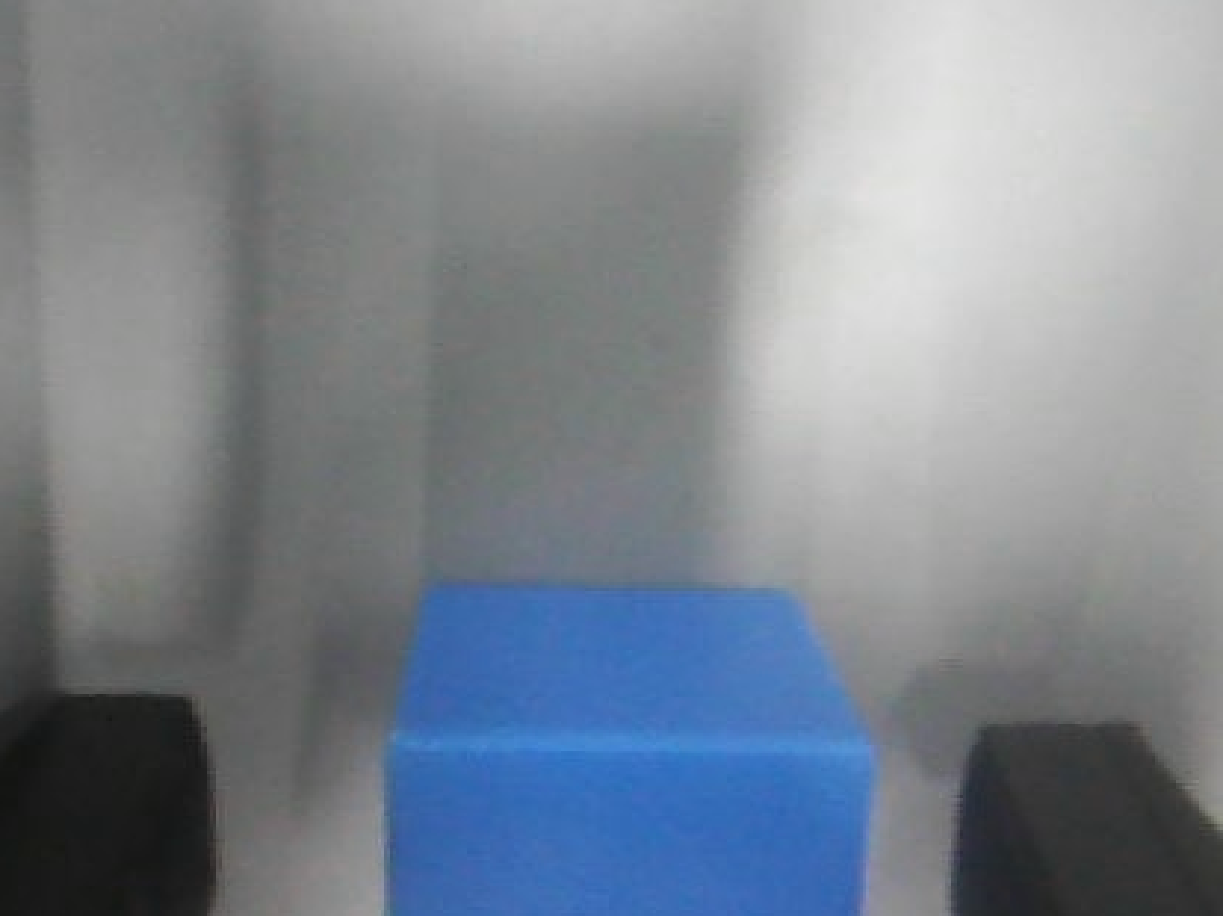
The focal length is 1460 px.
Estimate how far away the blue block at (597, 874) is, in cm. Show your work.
Actual size ≈ 3.2 cm
Endpoints: (388, 874), (861, 874)
Size in the image = 861 − 388 = 473 px
Depth = focal length × actual size ÷ size in the image = 1460 × 3.2 ÷ 473 = 9.9 cm
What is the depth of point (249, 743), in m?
0.132
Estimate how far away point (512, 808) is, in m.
0.098
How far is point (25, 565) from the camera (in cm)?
12.8
